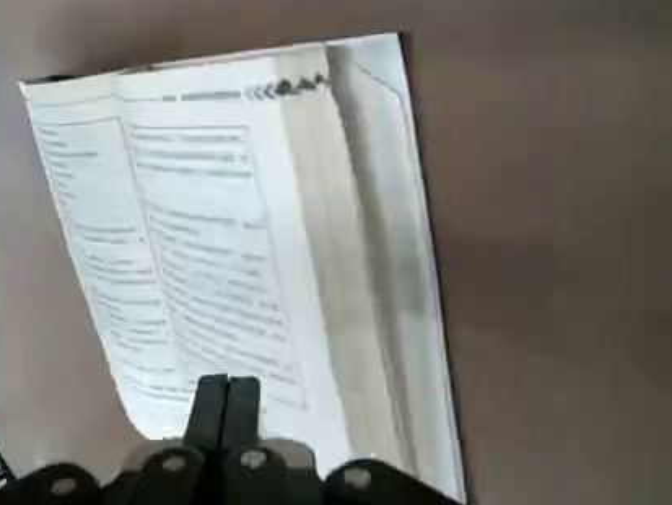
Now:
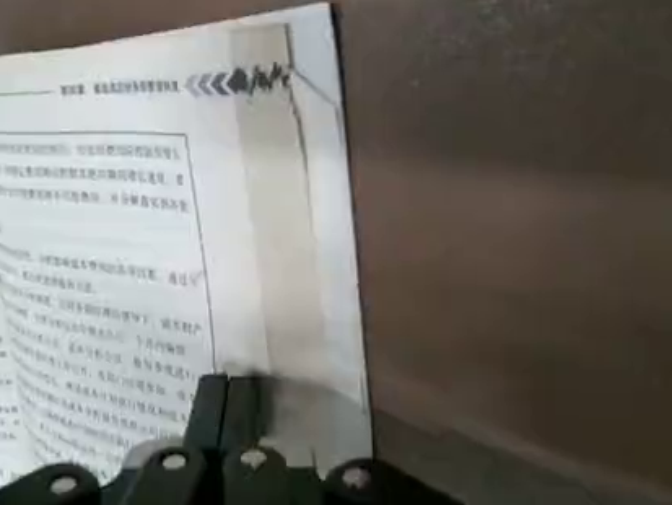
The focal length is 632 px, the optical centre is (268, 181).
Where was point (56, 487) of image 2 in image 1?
on the gripper
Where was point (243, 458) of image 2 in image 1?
on the gripper
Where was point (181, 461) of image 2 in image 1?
on the gripper
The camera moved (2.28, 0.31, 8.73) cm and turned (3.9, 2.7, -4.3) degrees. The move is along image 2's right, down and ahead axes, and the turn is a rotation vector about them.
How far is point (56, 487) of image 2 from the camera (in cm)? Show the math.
In image 1: it moves with the camera, so can't triangulate
Depth by eye ~ 10.1 cm
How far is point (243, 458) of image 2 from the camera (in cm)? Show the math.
In image 1: it moves with the camera, so can't triangulate
Depth by eye ~ 10.9 cm
